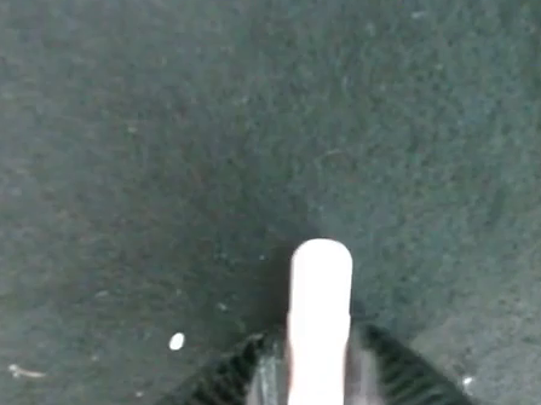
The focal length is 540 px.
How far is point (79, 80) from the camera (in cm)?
10.1
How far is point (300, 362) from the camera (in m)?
0.121
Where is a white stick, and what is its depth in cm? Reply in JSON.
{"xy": [322, 266], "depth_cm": 11.7}
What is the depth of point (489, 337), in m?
0.128
